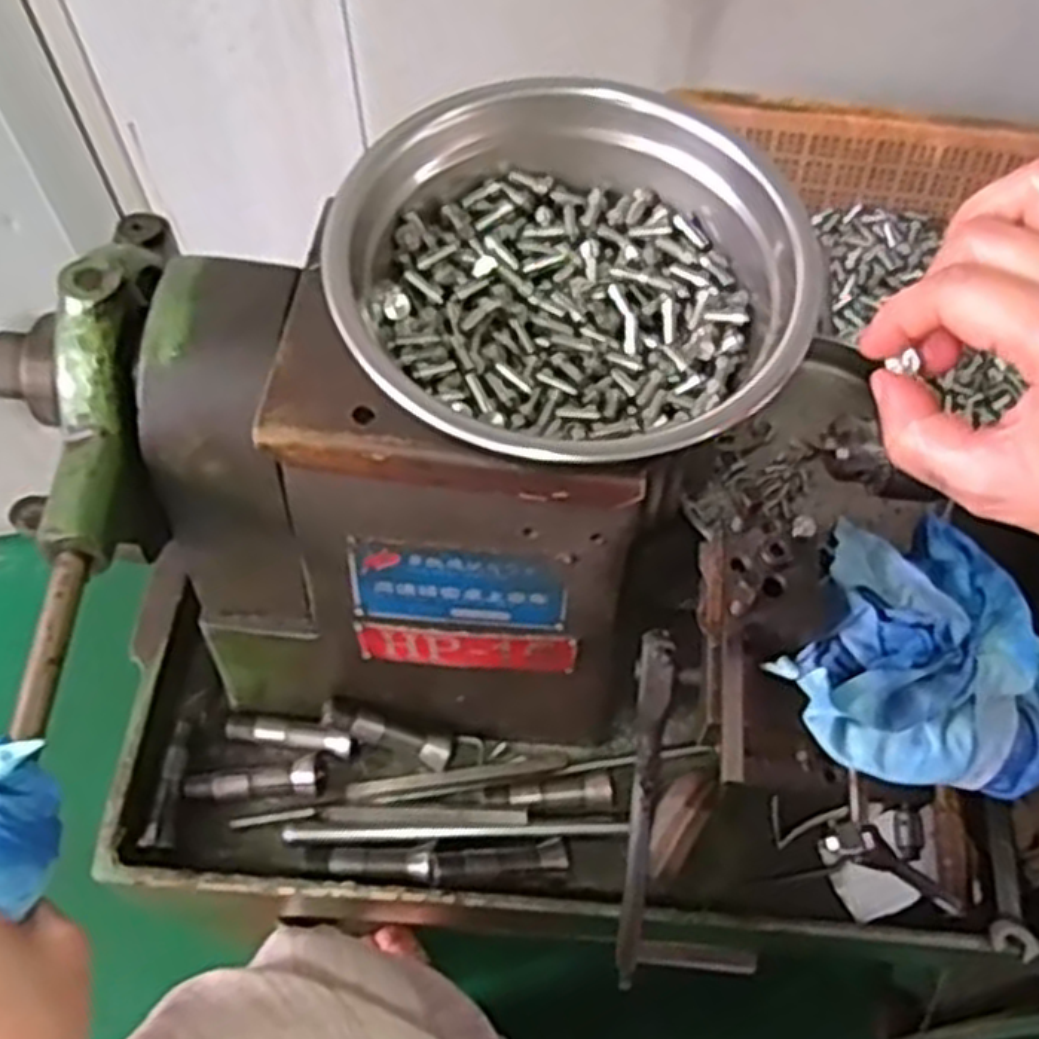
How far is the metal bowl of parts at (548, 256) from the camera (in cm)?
39.5
